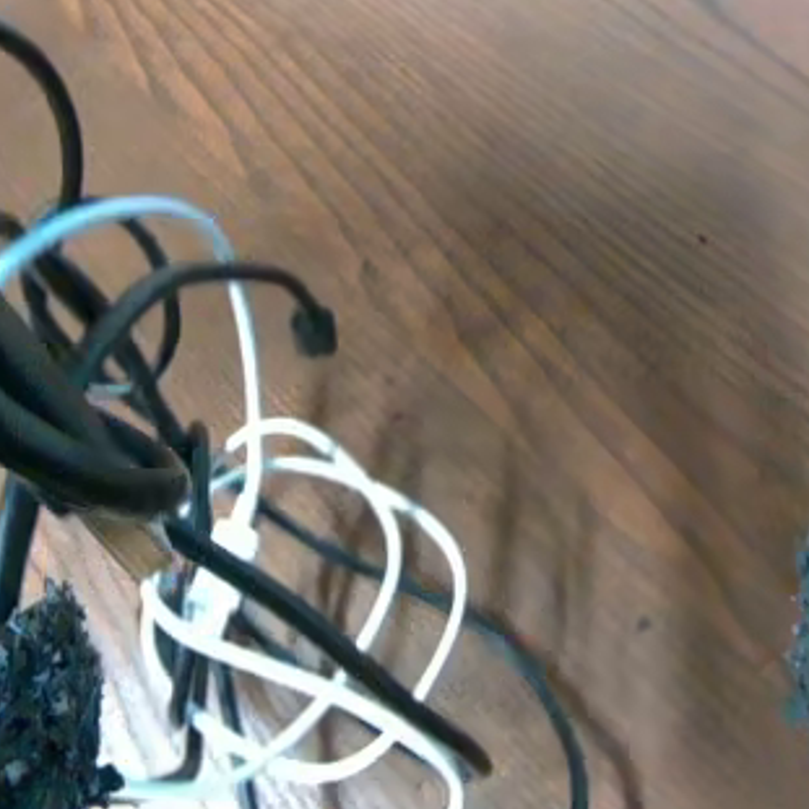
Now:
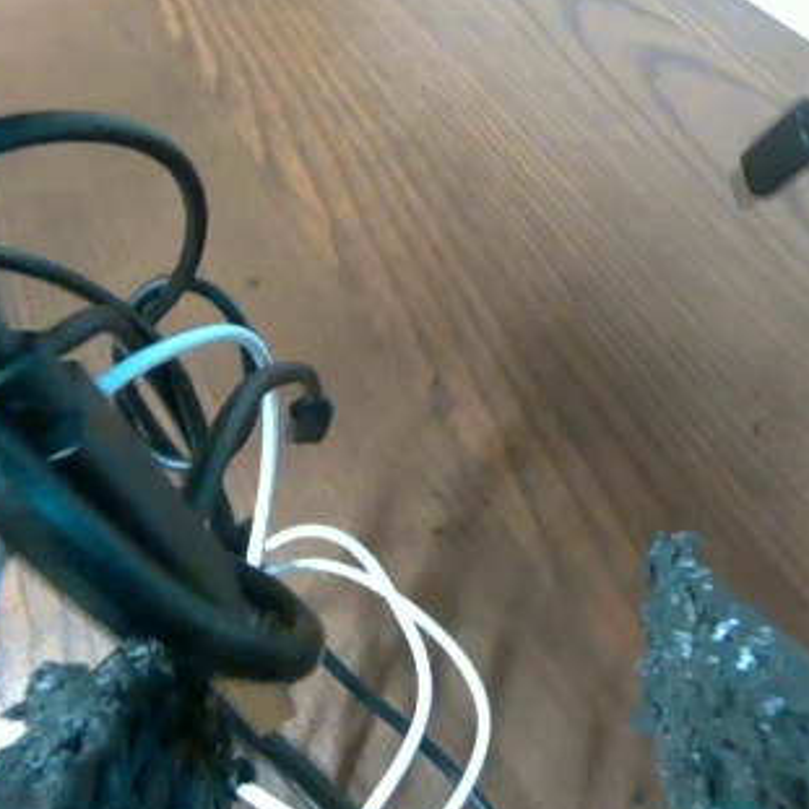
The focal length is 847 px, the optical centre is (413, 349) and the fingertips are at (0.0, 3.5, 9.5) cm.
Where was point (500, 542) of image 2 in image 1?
[462, 411]
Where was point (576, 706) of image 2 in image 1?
[553, 547]
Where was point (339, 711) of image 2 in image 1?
[315, 580]
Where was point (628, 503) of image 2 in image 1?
[583, 342]
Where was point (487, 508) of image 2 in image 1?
[441, 380]
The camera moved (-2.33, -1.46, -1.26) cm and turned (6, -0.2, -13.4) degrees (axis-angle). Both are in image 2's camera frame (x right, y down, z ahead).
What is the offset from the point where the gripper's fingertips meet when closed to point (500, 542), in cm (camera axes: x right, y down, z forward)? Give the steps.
In image 1: (462, 411)
Lens distortion: small
Corrected for the turn = (462, 411) rotated by (-6, 0.2, 13.4) degrees = (439, 511)
Parallax in x = 439 - 500 = -61 px
Pixels from centre = 439 - 413 = 26 px
Depth = (focal length × move right - pixels from centre × move ahead) / parallax = (847 × (-2.33) - 26 × (-1.26)) / (-61) = (-1973.51 - (-32.76)) / (-61) = -1940.75 / (-61) = 31.8 cm
Right of the camera = (x - centre x) × depth / focal length = (500 - 413) × 31.8 / 847 = 3.3 cm
Down from the camera = (y - centre y) × depth / focal length = (542 - 349) × 31.8 / 847 = 7.2 cm
Offset = (right, down, depth) - fingertips = (3.3, 7.2, 31.8) - (0.0, 3.5, 9.5) = (3.3, 3.7, 22.3) cm
Between the fingers? no
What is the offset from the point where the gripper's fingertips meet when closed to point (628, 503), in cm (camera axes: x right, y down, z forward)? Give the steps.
In image 1: (583, 342)
Lens distortion: small
Corrected for the turn = (583, 342) rotated by (-6, 0.2, 13.4) degrees = (574, 471)
Parallax in x = 574 - 628 = -54 px
Pixels from centre = 574 - 413 = 161 px
Depth = (focal length × move right - pixels from centre × move ahead) / parallax = (847 × (-2.33) - 161 × (-1.26)) / (-54) = (-1973.51 - (-202.86)) / (-54) = -1770.65 / (-54) = 32.8 cm
Right of the camera = (x - centre x) × depth / focal length = (628 - 413) × 32.8 / 847 = 8.3 cm
Down from the camera = (y - centre y) × depth / focal length = (503 - 349) × 32.8 / 847 = 6.0 cm
Offset = (right, down, depth) - fingertips = (8.3, 6.0, 32.8) - (0.0, 3.5, 9.5) = (8.3, 2.5, 23.3) cm
Between the fingers? no
